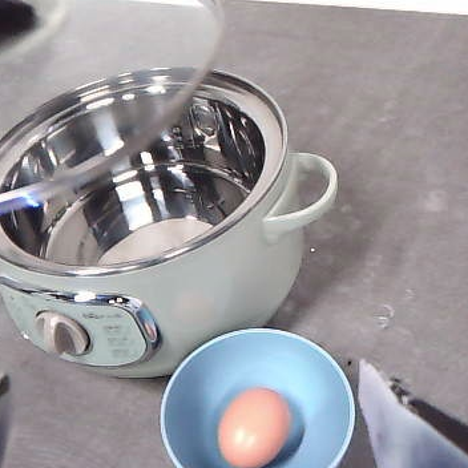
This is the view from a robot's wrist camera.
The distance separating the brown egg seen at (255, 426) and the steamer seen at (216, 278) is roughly 9.7 cm.
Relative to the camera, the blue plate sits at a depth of 40.3 cm.
